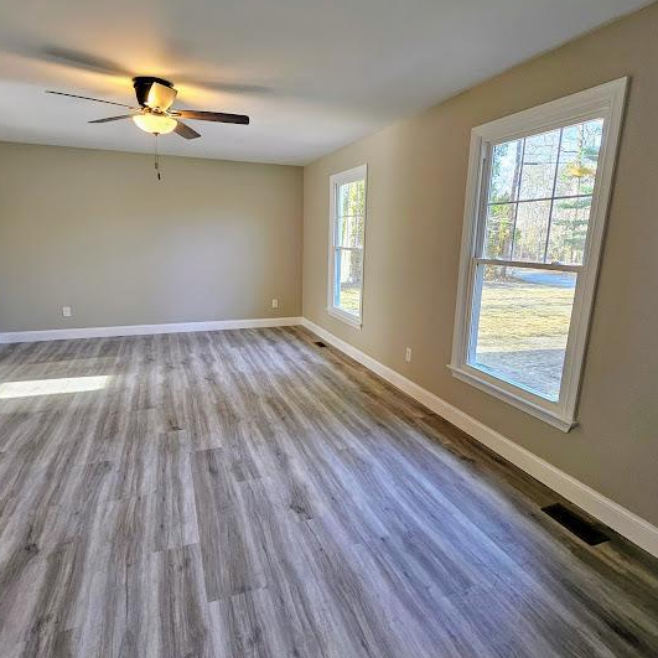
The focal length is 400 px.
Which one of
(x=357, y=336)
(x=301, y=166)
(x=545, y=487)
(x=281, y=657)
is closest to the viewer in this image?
(x=281, y=657)

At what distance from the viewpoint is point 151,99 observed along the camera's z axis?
255cm

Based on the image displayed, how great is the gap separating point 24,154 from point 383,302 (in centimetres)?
460

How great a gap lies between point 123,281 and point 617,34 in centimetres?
542

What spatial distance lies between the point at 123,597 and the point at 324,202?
4632 millimetres

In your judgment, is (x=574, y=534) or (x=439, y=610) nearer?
(x=439, y=610)

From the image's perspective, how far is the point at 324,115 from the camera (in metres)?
3.39

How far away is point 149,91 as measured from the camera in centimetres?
252

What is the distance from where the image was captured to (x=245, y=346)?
16.7 feet

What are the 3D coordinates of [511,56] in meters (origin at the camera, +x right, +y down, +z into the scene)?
(1.03, -1.55, 2.26)

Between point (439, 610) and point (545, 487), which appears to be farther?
point (545, 487)

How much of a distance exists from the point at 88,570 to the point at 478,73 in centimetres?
338

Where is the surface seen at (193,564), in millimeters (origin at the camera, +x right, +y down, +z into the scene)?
(-591, 1023, 1747)

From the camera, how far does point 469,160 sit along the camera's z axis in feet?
9.18

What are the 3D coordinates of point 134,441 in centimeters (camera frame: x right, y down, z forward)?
(-135, 78, 275)

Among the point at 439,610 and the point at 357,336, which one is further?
the point at 357,336

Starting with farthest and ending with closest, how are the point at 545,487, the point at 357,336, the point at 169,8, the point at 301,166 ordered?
1. the point at 301,166
2. the point at 357,336
3. the point at 545,487
4. the point at 169,8

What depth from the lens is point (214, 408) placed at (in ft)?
10.8

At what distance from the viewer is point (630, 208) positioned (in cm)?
188

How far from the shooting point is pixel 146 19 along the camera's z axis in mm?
1883

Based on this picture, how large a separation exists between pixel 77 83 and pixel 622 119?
10.8 feet

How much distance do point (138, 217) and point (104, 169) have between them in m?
0.68

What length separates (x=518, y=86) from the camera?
7.88 ft
